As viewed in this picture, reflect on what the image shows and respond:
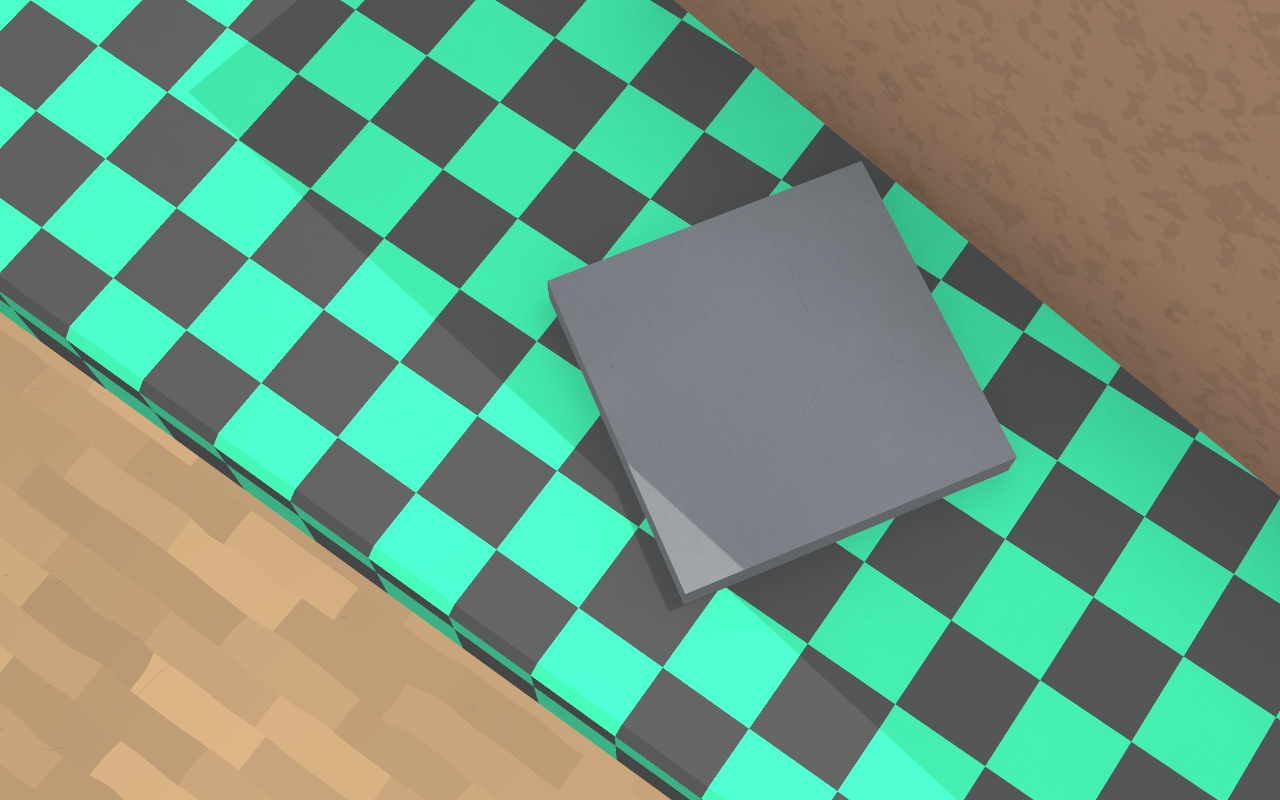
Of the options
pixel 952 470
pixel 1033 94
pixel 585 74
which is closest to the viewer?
pixel 1033 94

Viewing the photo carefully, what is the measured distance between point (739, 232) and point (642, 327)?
0.084 ft

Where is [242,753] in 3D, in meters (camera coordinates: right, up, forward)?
(-0.245, -0.218, 1.059)

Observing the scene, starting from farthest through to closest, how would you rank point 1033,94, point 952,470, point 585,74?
point 585,74
point 952,470
point 1033,94

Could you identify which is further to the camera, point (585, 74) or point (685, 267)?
point (585, 74)

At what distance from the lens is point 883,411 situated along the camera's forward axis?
29.8 cm

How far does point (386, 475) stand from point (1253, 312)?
146mm

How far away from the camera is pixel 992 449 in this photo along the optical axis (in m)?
0.296

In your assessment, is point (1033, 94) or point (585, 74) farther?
point (585, 74)

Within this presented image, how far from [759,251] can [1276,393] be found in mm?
91

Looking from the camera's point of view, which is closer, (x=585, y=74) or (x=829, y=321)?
(x=829, y=321)

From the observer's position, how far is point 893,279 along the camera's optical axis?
12.09 inches

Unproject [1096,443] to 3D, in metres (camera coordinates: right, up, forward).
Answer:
(0.081, -0.008, 0.304)

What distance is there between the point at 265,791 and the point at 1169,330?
0.864m

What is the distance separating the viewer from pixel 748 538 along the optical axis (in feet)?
0.953

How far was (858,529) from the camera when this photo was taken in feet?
0.972

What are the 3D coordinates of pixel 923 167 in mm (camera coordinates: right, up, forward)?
(51, 42, 310)

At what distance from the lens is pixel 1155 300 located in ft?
0.935

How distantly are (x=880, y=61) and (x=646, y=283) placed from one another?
5.6cm

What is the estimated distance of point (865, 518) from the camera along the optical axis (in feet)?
0.957

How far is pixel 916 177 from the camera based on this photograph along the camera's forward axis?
1.034 ft

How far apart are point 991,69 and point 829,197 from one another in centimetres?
4.9

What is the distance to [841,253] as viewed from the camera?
30.9 cm
